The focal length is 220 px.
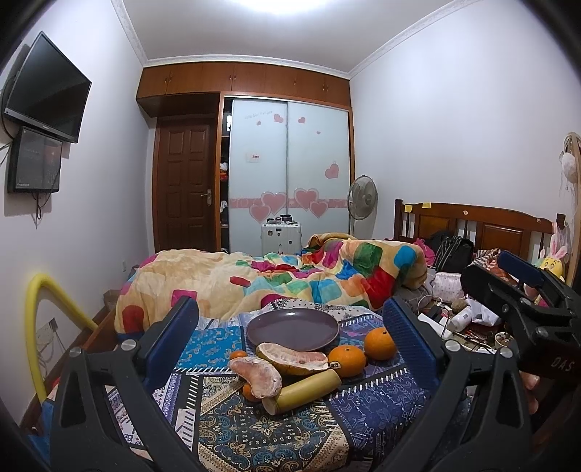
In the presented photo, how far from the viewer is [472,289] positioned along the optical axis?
0.098 metres

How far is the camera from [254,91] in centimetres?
206.3

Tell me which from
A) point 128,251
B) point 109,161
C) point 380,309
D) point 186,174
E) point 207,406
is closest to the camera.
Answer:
point 207,406

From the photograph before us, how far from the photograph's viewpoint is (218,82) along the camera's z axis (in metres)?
1.933

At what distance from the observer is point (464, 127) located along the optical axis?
103.8 cm

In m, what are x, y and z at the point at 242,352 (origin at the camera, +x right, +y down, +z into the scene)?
(-0.086, 0.205, 0.344)

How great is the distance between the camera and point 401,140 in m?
1.709

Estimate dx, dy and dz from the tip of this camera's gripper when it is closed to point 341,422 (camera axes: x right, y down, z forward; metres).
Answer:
(0.064, 0.205, 0.073)

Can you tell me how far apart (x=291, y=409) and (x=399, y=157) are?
2.045 m

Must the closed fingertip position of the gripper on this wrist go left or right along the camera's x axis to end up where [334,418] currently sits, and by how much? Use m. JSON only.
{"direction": "right", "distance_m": 0.056}

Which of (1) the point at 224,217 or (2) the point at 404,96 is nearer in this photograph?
(2) the point at 404,96

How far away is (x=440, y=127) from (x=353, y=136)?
1.315m

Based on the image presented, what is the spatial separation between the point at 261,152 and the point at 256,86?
0.795m

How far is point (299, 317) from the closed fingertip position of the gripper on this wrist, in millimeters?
417

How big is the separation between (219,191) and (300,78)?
1.642 metres

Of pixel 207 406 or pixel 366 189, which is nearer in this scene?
pixel 207 406

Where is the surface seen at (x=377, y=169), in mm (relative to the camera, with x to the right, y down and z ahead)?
(882, -665, 2102)

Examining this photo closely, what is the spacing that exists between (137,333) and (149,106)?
2.598 metres

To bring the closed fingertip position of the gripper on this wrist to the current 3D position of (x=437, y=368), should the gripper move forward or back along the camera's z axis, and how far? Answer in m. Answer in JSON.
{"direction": "back", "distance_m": 0.071}

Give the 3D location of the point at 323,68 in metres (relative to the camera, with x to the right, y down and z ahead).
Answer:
(0.395, -2.071, 2.199)

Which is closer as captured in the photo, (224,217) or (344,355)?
(344,355)

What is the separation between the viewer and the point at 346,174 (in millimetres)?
2514

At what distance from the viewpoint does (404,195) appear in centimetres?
176.5

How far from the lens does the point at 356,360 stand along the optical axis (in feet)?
0.969

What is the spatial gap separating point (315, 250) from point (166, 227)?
2126 mm

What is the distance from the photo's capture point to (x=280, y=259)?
1304 millimetres

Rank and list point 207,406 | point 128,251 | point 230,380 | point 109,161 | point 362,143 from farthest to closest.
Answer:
point 362,143, point 128,251, point 109,161, point 230,380, point 207,406
